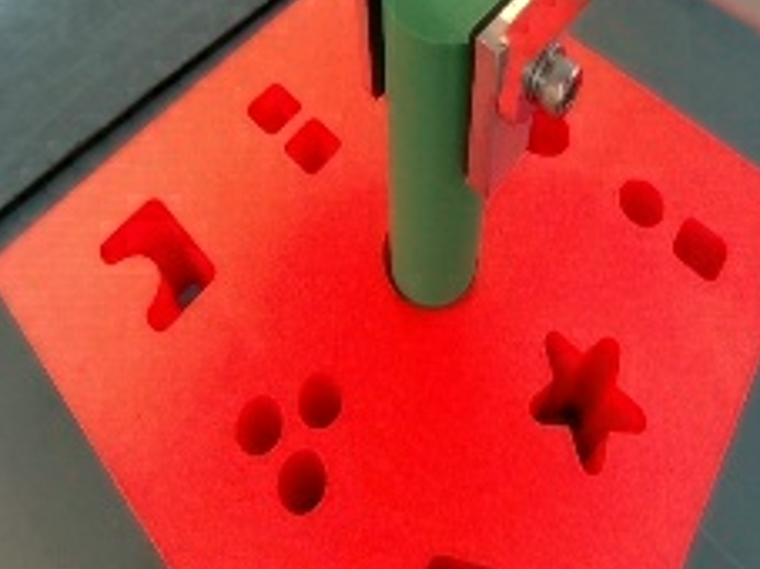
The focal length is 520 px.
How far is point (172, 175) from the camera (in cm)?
20.6
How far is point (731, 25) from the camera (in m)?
0.331
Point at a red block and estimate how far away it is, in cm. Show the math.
Location: (306, 450)
Edges: (48, 216), (717, 462)
Span in pixels = sqrt((717 - 48)**2 + (462 - 216)**2) = 713 px
Actual span ~ 24.3 cm
Distance from the camera = focal length * actual span / span in pixels = 520 * 24.3 / 713 = 17.7 cm
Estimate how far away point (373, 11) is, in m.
0.133
